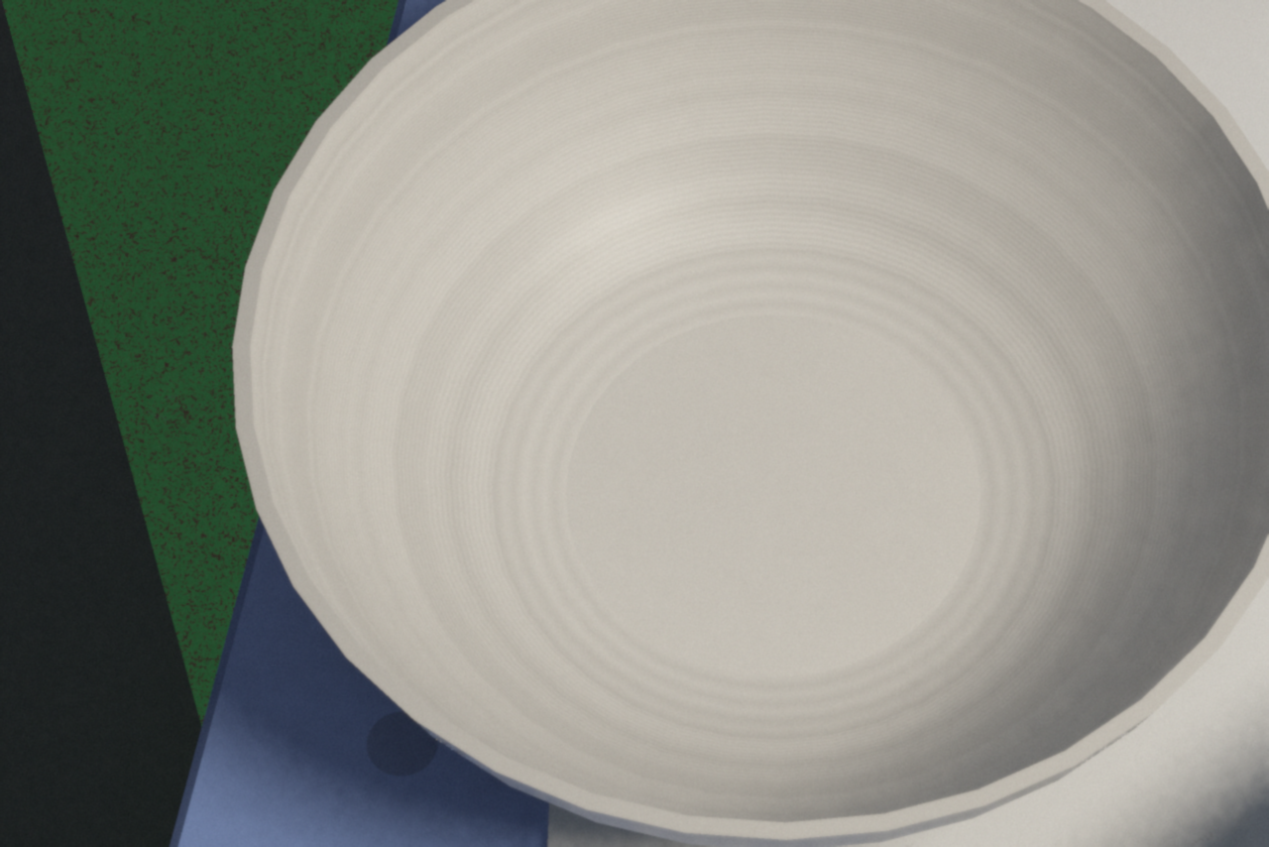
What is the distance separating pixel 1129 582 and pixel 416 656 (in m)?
0.126

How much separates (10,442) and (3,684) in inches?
3.52

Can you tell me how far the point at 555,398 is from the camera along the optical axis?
0.724 m

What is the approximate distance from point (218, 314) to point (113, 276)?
0.180 feet

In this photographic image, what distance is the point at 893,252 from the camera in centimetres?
73.4

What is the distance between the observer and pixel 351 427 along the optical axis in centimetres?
69.7

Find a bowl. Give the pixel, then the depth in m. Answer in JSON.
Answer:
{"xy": [767, 399], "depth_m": 0.724}

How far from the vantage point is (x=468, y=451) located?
0.713 m

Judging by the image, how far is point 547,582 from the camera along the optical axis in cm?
70.4

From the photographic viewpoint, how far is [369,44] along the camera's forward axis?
187.2 cm

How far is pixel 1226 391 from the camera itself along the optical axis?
0.689m

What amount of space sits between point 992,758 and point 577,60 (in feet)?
0.511

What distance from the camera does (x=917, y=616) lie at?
70.0 centimetres

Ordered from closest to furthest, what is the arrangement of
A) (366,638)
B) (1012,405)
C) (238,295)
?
1. (366,638)
2. (1012,405)
3. (238,295)

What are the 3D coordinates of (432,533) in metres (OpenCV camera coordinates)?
(-0.036, 0.020, 0.700)

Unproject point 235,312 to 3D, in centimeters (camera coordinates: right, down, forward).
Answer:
(-18.5, -5.1, 179.8)

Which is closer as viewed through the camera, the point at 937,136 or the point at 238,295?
the point at 937,136

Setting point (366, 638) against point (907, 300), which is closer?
point (366, 638)
